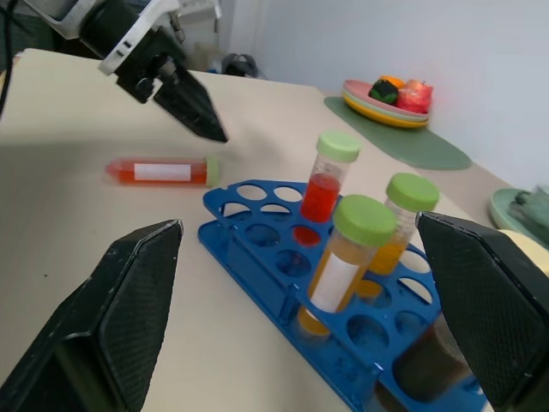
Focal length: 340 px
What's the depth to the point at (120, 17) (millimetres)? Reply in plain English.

Seen from the camera, the point at (120, 17) lies at a depth of 260 millimeters.

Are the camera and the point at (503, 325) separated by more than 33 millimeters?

yep

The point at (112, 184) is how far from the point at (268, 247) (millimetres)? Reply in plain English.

The estimated distance from the point at (112, 184) to the point at (268, 247) is 191 millimeters.

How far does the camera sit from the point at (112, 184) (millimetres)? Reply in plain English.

The range from the camera to the point at (112, 184) is 345 millimeters.

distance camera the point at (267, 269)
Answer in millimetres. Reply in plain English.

Relative to the camera, the point at (267, 269) sits at a depth of 244 millimeters.

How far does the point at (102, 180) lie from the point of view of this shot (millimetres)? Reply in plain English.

The estimated depth of the point at (102, 180) from the camera is 345 millimeters.

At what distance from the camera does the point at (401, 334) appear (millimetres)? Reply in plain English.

The point at (401, 334) is at a depth of 219 millimeters.

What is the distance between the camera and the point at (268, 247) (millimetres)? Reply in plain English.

The scene depth at the point at (268, 247) is 254 millimeters.

